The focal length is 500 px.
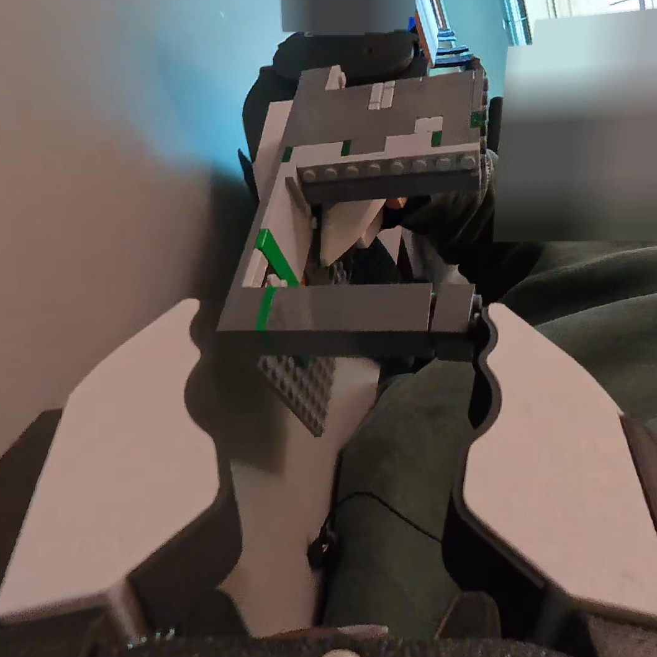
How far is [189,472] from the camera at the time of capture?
77 millimetres

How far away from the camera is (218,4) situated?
328 millimetres

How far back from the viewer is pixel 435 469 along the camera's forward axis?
0.276m

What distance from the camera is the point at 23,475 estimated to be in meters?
0.076

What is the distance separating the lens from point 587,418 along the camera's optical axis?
86mm

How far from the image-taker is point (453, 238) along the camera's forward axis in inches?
15.69

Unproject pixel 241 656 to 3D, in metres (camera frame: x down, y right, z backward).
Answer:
(0.034, -0.009, -0.051)

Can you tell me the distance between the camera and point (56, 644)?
5.6cm

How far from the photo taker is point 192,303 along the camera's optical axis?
12.2 cm

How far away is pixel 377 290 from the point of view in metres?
0.145
